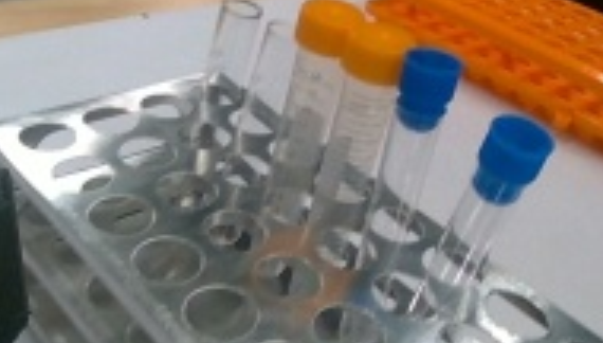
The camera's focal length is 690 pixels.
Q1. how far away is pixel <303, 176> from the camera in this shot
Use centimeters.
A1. 23

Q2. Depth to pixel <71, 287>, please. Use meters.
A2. 0.21

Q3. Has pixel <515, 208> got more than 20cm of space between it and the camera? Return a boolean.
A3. True

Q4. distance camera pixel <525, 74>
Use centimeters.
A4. 48

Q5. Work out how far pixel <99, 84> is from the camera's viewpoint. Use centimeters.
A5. 41

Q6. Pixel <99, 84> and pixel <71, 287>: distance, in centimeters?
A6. 22

